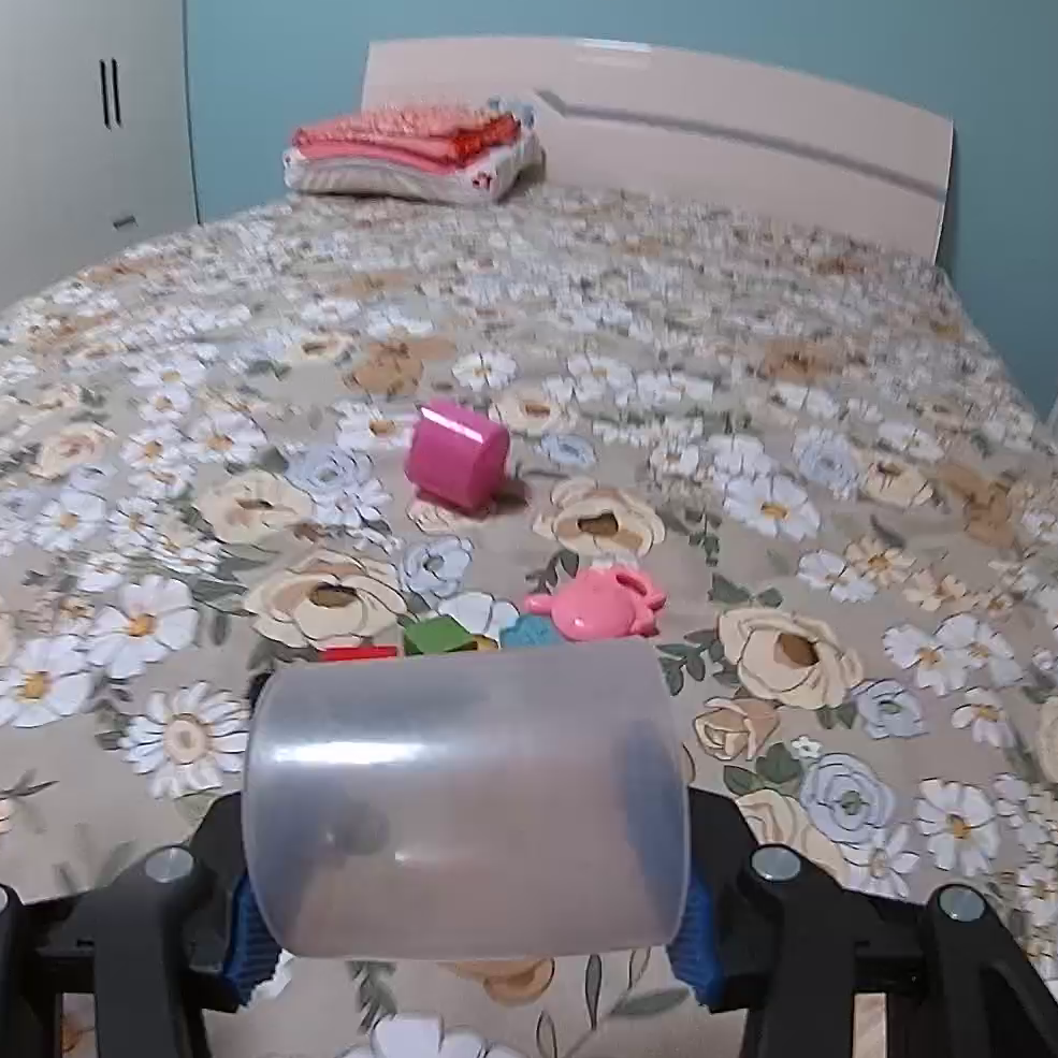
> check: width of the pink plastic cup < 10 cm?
yes
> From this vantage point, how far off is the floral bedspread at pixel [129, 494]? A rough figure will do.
From where the picture was taken, the floral bedspread is about 46 cm away.
